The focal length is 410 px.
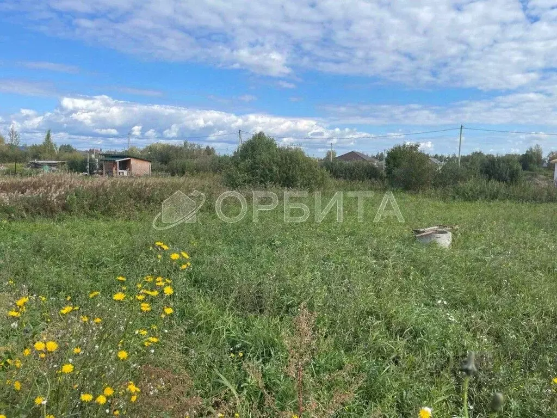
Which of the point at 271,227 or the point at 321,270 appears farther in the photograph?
the point at 271,227

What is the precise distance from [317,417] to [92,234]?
5262 mm

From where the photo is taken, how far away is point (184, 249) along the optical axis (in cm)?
493

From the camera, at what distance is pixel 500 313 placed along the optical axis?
12.5ft

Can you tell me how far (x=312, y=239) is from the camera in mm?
5906

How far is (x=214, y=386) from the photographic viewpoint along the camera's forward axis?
2.76 m

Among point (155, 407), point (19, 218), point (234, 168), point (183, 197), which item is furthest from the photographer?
point (234, 168)

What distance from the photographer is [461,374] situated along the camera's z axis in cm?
296

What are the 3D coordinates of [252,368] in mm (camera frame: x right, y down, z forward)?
(-167, 1030, 2656)

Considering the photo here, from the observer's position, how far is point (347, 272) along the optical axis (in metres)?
4.41

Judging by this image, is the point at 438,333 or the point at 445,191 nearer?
the point at 438,333

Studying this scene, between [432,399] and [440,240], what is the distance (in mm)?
3713

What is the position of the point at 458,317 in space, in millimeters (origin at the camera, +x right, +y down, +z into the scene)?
(1606, 965, 3666)

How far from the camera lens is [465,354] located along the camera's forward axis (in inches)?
124

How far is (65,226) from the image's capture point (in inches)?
269

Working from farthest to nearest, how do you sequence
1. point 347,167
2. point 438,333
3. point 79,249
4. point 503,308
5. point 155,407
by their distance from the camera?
point 347,167
point 79,249
point 503,308
point 438,333
point 155,407

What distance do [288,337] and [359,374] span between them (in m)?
0.55

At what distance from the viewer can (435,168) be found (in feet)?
56.7

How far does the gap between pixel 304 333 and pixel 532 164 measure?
37.9 meters

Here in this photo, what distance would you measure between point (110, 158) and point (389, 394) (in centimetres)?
3165

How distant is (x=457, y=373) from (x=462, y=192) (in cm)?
1268

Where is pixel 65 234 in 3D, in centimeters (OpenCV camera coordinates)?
(-305, 37, 588)

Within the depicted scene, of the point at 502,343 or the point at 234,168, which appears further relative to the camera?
the point at 234,168
